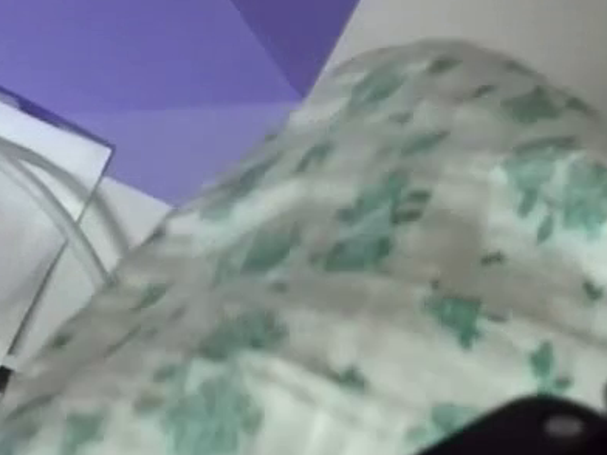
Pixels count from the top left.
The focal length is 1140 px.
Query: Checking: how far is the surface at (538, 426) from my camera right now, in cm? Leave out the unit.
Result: 11.7
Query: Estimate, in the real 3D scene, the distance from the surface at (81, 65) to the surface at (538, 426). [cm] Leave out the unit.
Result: 47.5
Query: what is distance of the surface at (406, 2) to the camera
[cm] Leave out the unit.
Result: 52.3
